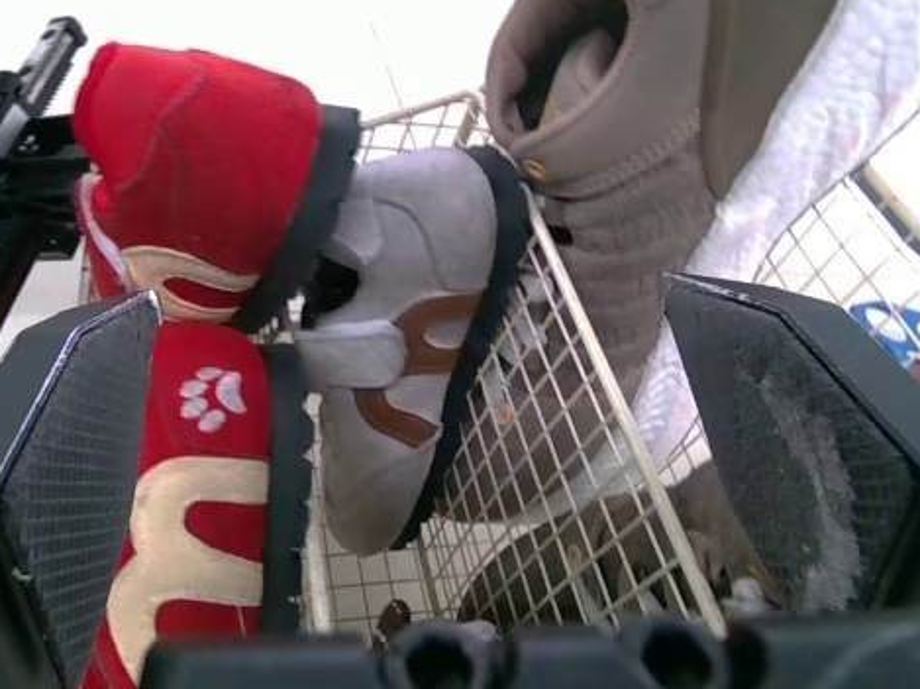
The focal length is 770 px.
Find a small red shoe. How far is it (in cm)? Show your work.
Pixel: (220, 156)
Endpoints: (88, 156), (332, 226)
Apparent span = √((332 − 88)² + (226 − 156)²) = 254 px
Physical span ≈ 6.0 cm
Distance = focal length × physical span / apparent span = 770 × 6.0 / 254 = 18.2 cm
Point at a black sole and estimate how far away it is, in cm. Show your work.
Pixel: (293, 264)
Endpoints: (260, 328), (351, 111)
Apparent span = √((351 − 260)² + (328 − 111)²) = 235 px
Physical span ≈ 6.1 cm
Distance = focal length × physical span / apparent span = 770 × 6.1 / 235 = 20.0 cm
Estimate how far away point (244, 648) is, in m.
0.047
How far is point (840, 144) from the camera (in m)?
0.193
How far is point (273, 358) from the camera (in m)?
0.197
